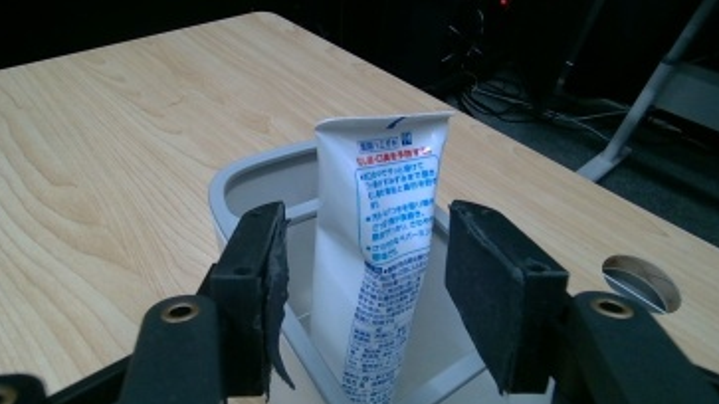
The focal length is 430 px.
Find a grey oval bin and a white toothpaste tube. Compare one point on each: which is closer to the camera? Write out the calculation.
Grey oval bin: pixel (442, 395), depth ≈ 11.4 cm
White toothpaste tube: pixel (381, 151), depth ≈ 13.7 cm
Compare the depths: 11.4 < 13.7
Answer: grey oval bin
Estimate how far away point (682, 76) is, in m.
1.31
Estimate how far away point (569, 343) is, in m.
0.07
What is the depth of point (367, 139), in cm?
13.2
